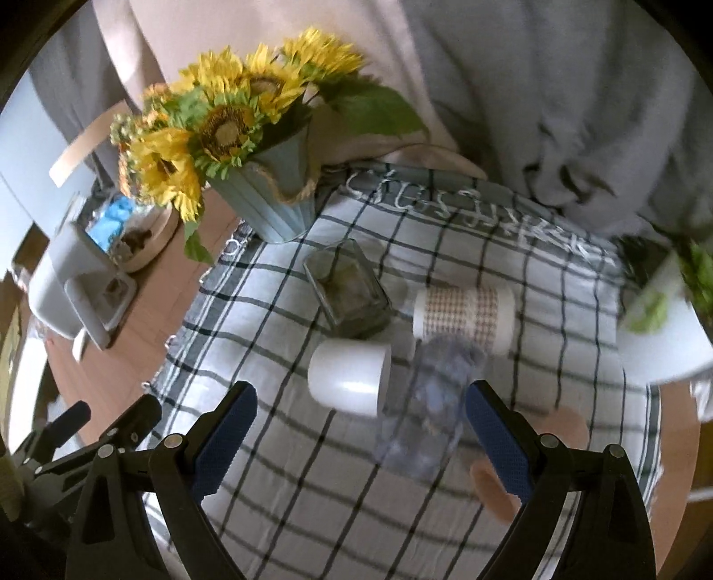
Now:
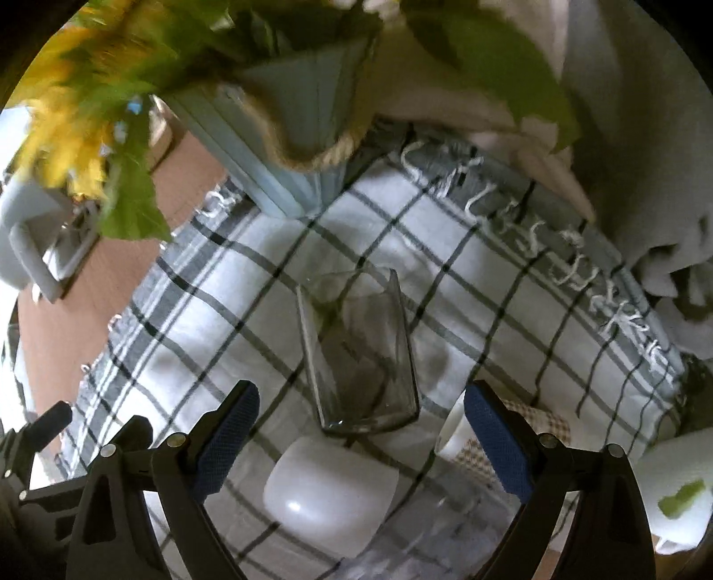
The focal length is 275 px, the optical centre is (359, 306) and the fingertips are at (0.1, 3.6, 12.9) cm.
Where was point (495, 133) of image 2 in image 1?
[399, 150]
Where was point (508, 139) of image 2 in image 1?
[409, 150]
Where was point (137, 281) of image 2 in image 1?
[185, 309]
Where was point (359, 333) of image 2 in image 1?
[347, 287]
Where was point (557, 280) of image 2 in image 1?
[471, 224]
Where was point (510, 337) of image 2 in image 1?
[449, 267]
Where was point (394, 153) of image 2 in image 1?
[342, 185]
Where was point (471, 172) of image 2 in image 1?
[390, 180]
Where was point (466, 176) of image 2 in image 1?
[389, 184]
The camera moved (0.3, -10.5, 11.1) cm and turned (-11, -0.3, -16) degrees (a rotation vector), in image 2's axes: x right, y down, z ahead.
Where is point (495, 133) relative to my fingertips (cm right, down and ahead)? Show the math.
Match in image 1: (399, 150)
Lens distortion: too large to triangulate
Estimated depth ≈ 19.8 cm
Right of the camera ≈ 12.8 cm
Down from the camera ≈ -16.3 cm
Offset = (right, down, depth) − fingertips = (12.8, -16.3, 19.8) − (0.1, 3.6, 12.9) = (12.7, -19.9, 6.9) cm
Would the fingertips close on that exact spot? no
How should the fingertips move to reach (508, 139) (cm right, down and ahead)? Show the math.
Match in image 1: (409, 150)
Lens distortion: too large to triangulate
Estimated depth ≈ 19.7 cm
Right of the camera ≈ 14.1 cm
Down from the camera ≈ -15.8 cm
Offset = (right, down, depth) − fingertips = (14.1, -15.8, 19.7) − (0.1, 3.6, 12.9) = (14.0, -19.4, 6.8) cm
Would the fingertips close on that exact spot? no
